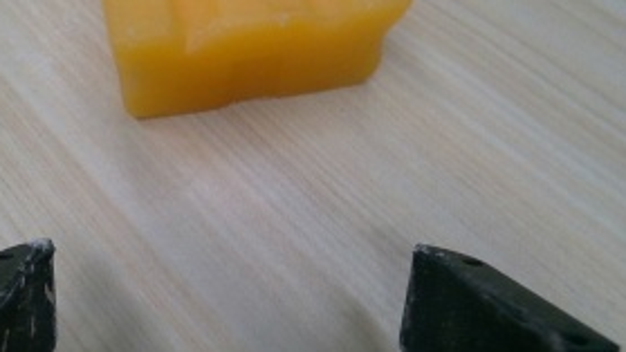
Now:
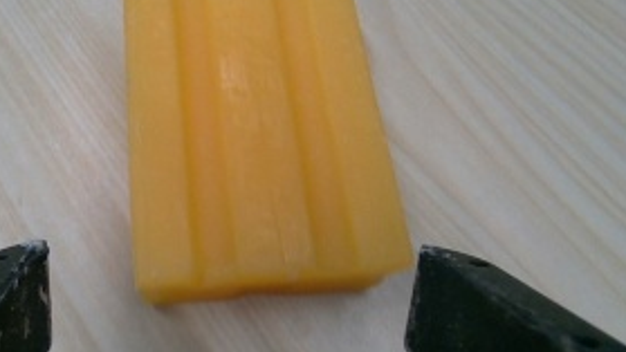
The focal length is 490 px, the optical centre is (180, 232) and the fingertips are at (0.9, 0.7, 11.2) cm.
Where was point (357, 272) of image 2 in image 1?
[354, 16]
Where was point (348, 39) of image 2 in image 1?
out of view
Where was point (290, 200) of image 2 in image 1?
out of view
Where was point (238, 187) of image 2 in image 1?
out of view
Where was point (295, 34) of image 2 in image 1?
out of view
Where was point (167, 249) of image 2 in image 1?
[143, 11]
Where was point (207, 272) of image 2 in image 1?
[189, 34]
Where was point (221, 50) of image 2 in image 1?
out of view
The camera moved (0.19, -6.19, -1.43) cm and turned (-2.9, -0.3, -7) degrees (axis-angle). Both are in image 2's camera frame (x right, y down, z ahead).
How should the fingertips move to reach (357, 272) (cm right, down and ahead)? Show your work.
Match in image 1: (354, 16)
Lens distortion: small
With the camera's turn undone = (354, 16) rotated by (2.9, 0.3, 7) degrees = (388, 9)
Parallax in y = 9 - 272 = -263 px
Pixels from centre = 9 - 232 = -223 px
Depth = (focal length × move down - pixels from centre × move ahead) / parallax = (490 × (-6.19) - (-223) × (-1.43)) / (-263) = (-3033.1 - 318.89) / (-263) = -3351.99 / (-263) = 12.7 cm
Right of the camera = (x - centre x) × depth / focal length = (357 - 180) × 12.7 / 490 = 4.6 cm
Down from the camera = (y - centre y) × depth / focal length = (272 - 232) × 12.7 / 490 = 1.0 cm
From the fingertips = (right, down, depth) - fingertips = (4.6, 1.0, 12.7) - (0.9, 0.7, 11.2) = (3.7, 0.3, 1.5) cm
Would closing now pinch that exact spot? maybe
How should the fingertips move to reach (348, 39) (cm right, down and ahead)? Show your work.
Match in image 1: out of view, so can't triangulate
Estimated depth ≈ 14.4 cm
Right of the camera = (x - centre x) × depth / focal length = (348 - 180) × 14.4 / 490 = 4.9 cm
Down from the camera = (y - centre y) × depth / focal length = (39 - 232) × 14.4 / 490 = -5.7 cm
From the fingertips = (right, down, depth) - fingertips = (4.9, -5.7, 14.4) - (0.9, 0.7, 11.2) = (4.0, -6.4, 3.2) cm
Would closing now pinch that exact spot? no
